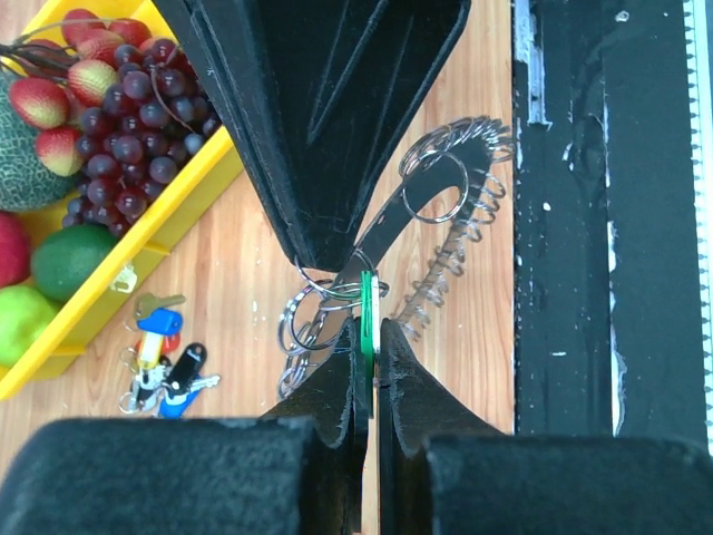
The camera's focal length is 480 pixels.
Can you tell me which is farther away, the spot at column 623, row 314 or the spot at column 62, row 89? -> the spot at column 62, row 89
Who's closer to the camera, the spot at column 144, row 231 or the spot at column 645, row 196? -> the spot at column 645, row 196
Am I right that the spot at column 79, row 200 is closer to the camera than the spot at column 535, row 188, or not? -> no
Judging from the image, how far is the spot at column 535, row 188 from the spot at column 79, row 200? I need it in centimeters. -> around 39.1 cm
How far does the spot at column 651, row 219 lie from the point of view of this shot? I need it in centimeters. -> around 32.0 cm
